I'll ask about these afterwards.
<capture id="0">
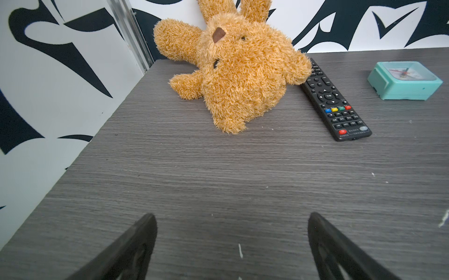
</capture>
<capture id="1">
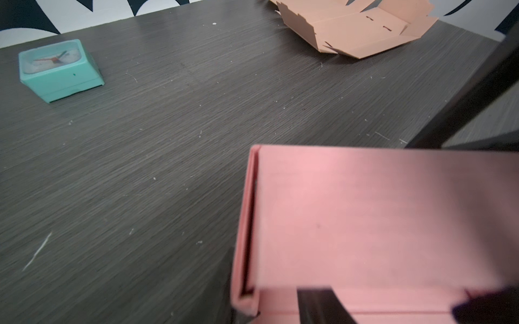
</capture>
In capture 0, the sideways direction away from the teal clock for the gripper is left.
